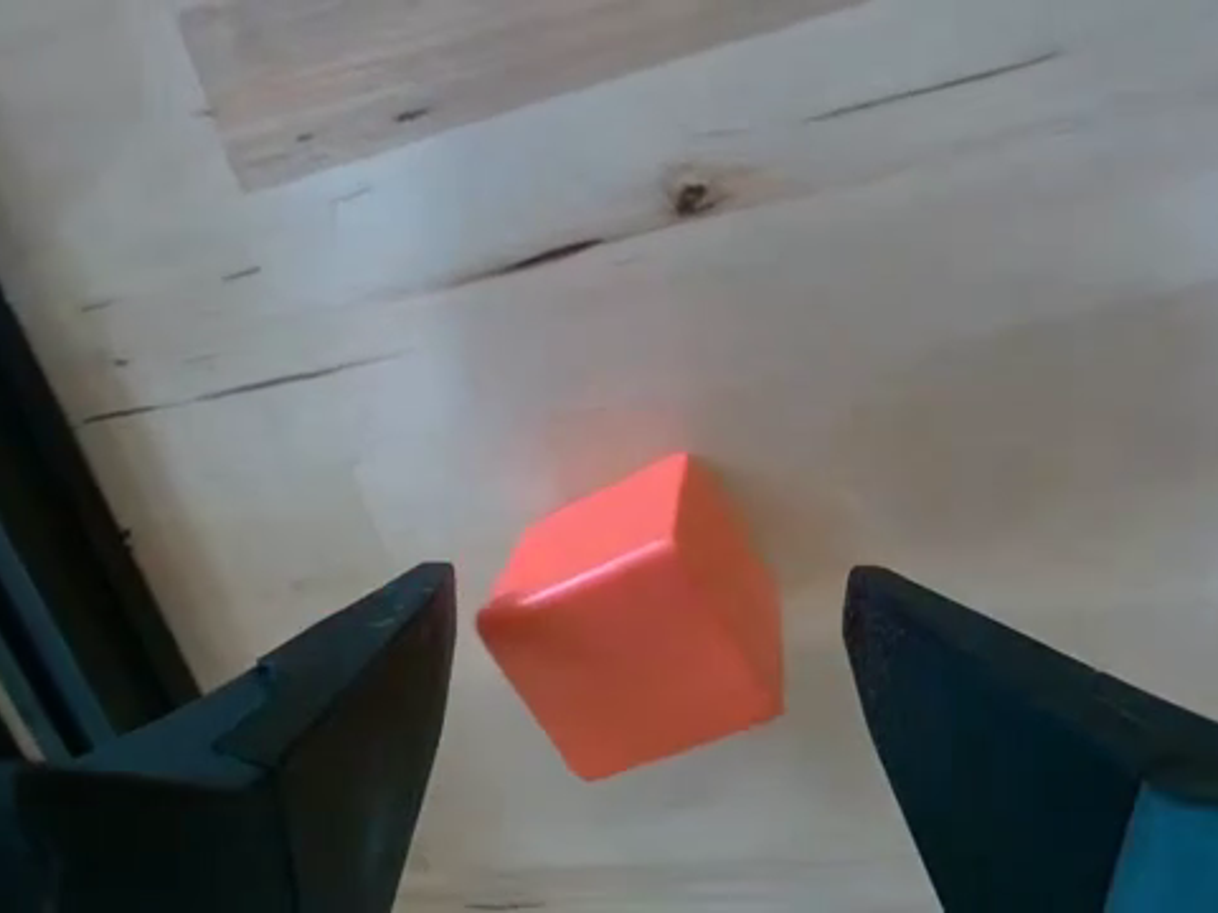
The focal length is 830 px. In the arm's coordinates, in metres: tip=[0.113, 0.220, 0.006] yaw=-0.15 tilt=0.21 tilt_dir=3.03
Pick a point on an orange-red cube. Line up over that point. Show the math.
Orange-red cube: at (638, 617)
Going straight down, the gripper lands at: (667, 607)
Error right in the picture ≈ -0.003 m
Error up in the picture ≈ 0.004 m
Picture right, in the arm's axes = (cos(yaw), sin(yaw)) = (cos(-0.15), sin(-0.15)) = (0.989, -0.149)
Picture up, in the arm's axes = (-sin(yaw), cos(yaw)) = (0.149, 0.989)
Move = error right × picture right + error up × picture up = -0.003 × (0.989, -0.149) + 0.004 × (0.149, 0.989) = (-0.002, 0.004) m
Goal = tip + move = (0.113, 0.220) + (-0.002, 0.004) = (0.111, 0.224) m
Length of the move = √((-0.002)² + 0.004²) = 0.004 m
Lined up to begin with (within 0.02 m)? 0.004 < 0.02, so yes
